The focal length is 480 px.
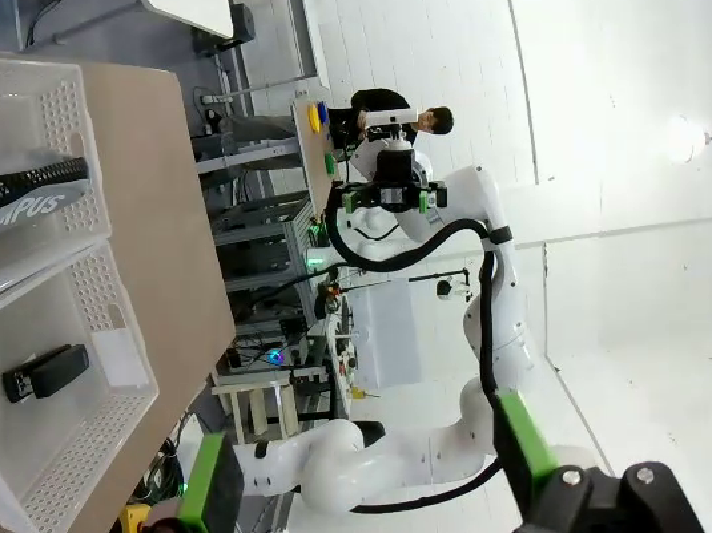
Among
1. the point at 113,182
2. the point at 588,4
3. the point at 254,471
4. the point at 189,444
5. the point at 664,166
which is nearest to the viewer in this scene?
the point at 113,182

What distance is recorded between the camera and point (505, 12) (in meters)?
3.539

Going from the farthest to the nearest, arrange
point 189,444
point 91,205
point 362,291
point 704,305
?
point 704,305
point 362,291
point 189,444
point 91,205

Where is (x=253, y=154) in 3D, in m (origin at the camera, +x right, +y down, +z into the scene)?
(-0.502, -0.553, 2.306)

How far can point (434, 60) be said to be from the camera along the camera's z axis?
377.3 centimetres

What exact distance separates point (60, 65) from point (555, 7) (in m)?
4.124

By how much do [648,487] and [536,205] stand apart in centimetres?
427.6

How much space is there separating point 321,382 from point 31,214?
308.5cm

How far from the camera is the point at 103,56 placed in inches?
78.41

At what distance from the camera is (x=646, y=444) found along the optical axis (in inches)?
113.56

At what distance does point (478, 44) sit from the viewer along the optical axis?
367.1 centimetres

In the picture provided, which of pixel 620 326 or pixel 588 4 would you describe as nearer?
pixel 588 4

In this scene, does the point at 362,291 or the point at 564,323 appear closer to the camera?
the point at 362,291

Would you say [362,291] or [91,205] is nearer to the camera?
[91,205]

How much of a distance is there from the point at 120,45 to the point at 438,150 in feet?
8.847

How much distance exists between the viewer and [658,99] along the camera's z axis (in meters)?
3.508

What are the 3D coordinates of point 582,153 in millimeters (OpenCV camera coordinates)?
(1962, -994, 3818)

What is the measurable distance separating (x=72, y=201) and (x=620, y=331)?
188.98 inches

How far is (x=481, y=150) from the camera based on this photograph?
3964 mm

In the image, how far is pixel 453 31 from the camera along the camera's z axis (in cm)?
366.4

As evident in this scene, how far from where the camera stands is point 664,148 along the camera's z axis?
363.2 cm

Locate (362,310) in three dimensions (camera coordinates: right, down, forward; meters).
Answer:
(0.037, 0.242, 2.670)

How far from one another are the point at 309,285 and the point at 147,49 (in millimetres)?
1700
